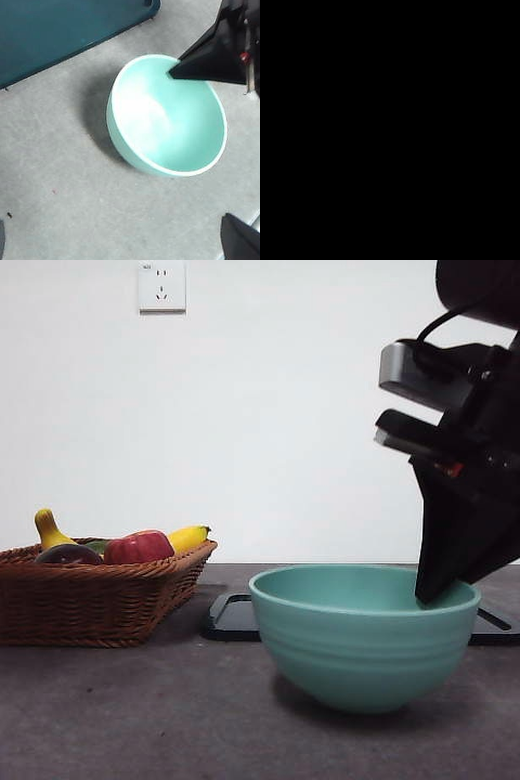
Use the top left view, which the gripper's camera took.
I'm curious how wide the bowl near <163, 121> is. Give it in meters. Approximately 0.120 meters
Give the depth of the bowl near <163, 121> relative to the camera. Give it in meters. Approximately 0.418 meters
